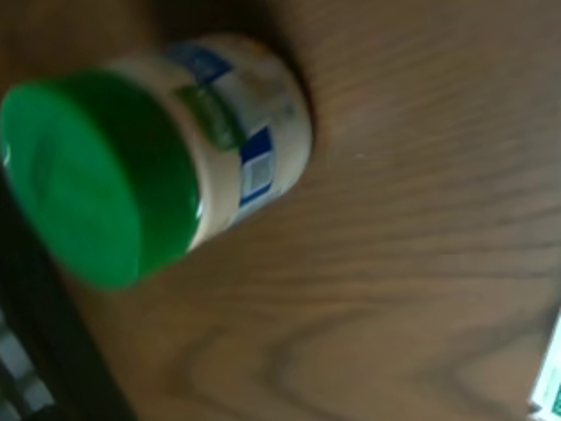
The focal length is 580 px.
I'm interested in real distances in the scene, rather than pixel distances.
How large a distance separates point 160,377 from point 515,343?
26.2cm

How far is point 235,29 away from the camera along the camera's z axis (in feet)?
0.74

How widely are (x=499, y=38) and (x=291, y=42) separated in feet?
0.26

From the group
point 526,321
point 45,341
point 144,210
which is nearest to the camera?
point 144,210

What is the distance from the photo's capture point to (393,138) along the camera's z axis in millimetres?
199

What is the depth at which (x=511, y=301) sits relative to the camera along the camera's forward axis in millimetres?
194

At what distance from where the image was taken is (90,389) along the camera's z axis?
16.79 inches

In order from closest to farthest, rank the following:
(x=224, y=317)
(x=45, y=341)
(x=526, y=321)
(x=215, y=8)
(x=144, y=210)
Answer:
1. (x=144, y=210)
2. (x=526, y=321)
3. (x=215, y=8)
4. (x=224, y=317)
5. (x=45, y=341)

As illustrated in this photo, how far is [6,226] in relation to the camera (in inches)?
15.60

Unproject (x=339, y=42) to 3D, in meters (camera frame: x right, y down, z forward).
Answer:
(0.020, -0.057, 0.197)

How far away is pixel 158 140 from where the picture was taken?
0.17 meters

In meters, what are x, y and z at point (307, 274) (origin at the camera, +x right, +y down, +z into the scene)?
(0.012, 0.029, 0.258)

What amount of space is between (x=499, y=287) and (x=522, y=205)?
0.112 ft

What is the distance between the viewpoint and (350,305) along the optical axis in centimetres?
24.7

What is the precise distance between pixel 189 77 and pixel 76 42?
0.14 metres

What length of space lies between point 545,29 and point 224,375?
259 mm

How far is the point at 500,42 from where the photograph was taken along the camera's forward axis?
16.1 centimetres

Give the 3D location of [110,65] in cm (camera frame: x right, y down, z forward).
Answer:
(-5.0, -4.3, 18.4)

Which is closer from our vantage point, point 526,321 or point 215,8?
point 526,321

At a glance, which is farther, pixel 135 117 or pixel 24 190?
pixel 24 190

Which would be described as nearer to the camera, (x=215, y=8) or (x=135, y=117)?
(x=135, y=117)

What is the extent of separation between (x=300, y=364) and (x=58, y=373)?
0.20 metres

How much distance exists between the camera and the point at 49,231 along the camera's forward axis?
20.0cm
